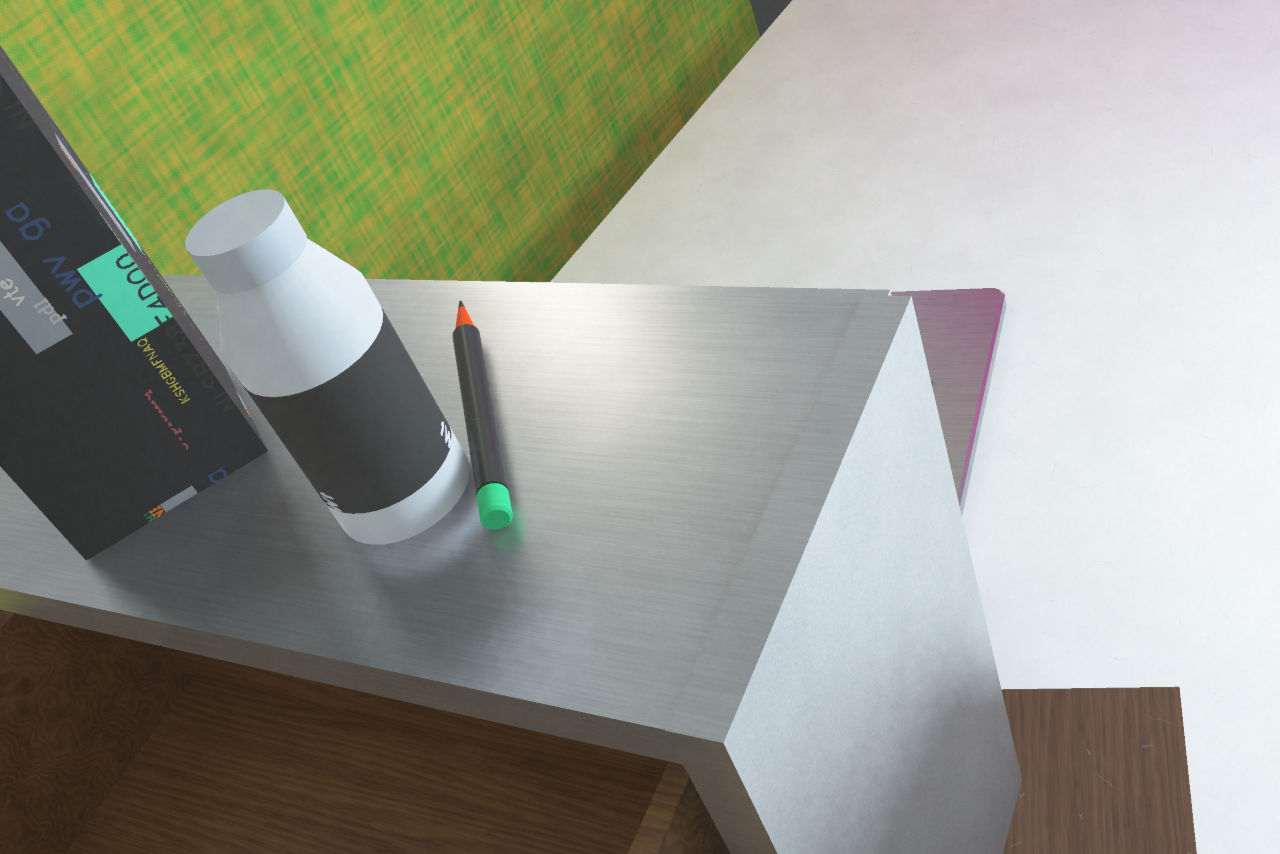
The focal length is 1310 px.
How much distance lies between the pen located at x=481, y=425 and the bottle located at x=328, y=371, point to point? Looks like 69 mm.
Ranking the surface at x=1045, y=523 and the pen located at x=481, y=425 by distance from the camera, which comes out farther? That would be the surface at x=1045, y=523.
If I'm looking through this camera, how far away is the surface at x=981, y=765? Approximately 541 mm.
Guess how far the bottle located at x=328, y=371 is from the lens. Estimated at 370 mm.
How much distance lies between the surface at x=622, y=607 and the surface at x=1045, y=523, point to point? That's roughly 413 mm.
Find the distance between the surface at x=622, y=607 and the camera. Maybe 364 mm.
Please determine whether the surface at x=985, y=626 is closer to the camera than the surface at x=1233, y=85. yes
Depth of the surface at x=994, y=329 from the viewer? Looks like 816 mm.
